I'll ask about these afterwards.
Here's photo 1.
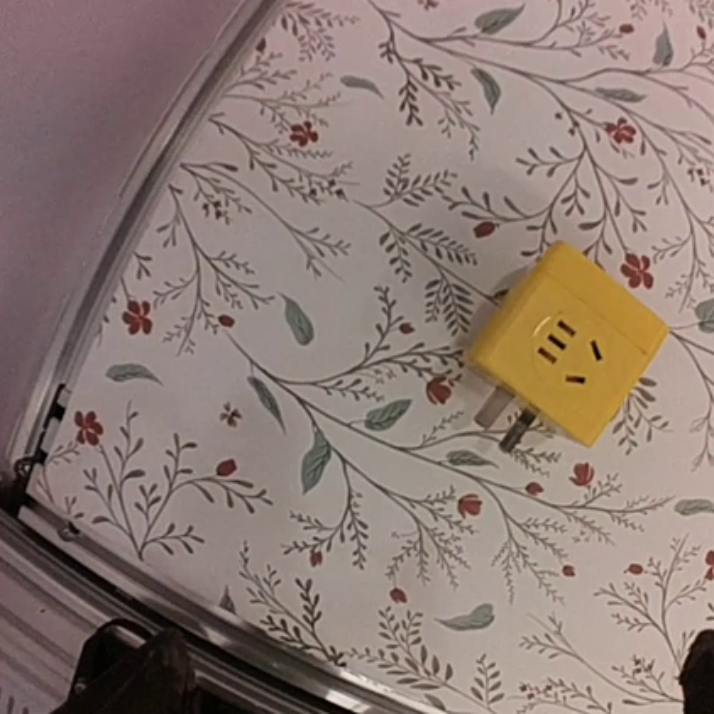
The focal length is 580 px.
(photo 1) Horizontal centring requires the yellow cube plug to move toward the left.
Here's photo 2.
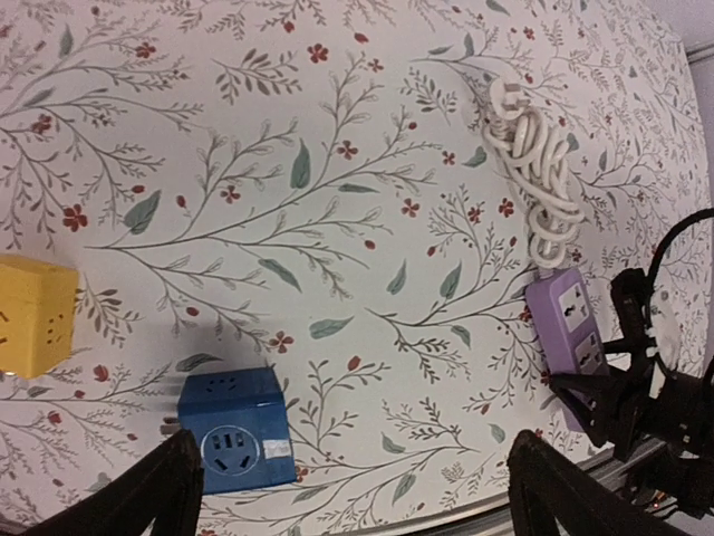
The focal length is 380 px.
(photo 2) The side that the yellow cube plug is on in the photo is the left.
